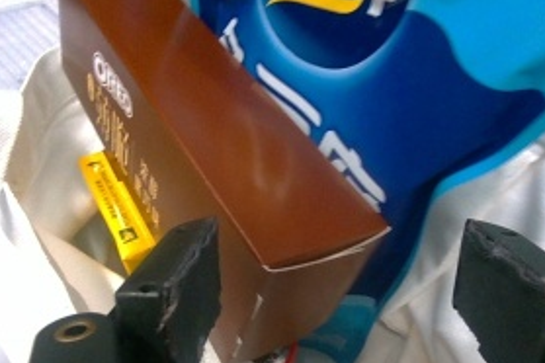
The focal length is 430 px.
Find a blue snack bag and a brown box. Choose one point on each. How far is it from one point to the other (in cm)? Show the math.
Blue snack bag: pixel (422, 82), depth ~ 11.9 cm
Brown box: pixel (215, 157), depth ~ 13.3 cm
Gap across the image ~ 6.4 cm
Depth gap = 13.3 - 11.9 = 1.4 cm
Distance = sqrt(gap across the image**2 + depth gap**2) = sqrt(6.4**2 + 1.4**2) = 6.6 cm
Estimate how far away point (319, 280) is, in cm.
12.8
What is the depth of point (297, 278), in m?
0.119
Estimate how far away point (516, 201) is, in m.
0.161
